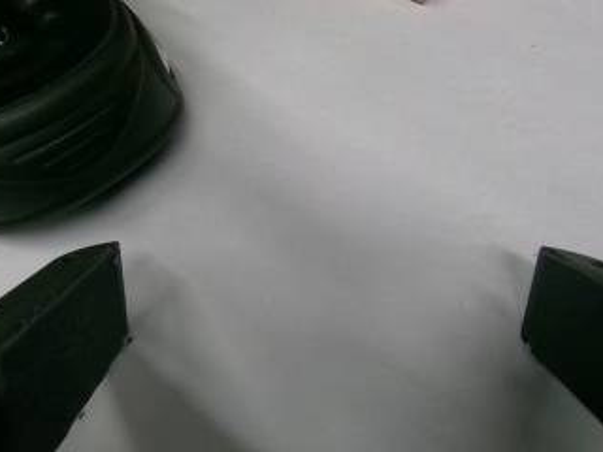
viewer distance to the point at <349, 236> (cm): 11.4
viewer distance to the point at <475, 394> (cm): 9.8
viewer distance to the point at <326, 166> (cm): 12.3
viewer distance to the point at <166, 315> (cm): 10.3
